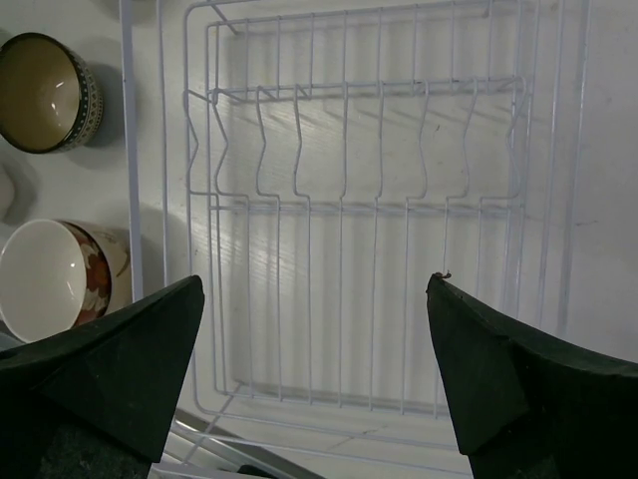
Operator: Along the line the hand is pointing, how far ahead of the fingertips does the dish rack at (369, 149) lie?
(a) 11cm (b) 22cm (c) 6cm
Robot: b
Operator: How far is the plain white-inside bowl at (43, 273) from my fingertips?
(a) 20cm (b) 10cm (c) 40cm (d) 5cm
Robot: c
Operator: distance left right from fingers to the dish rack?
(a) left 4cm (b) right 4cm
Robot: b
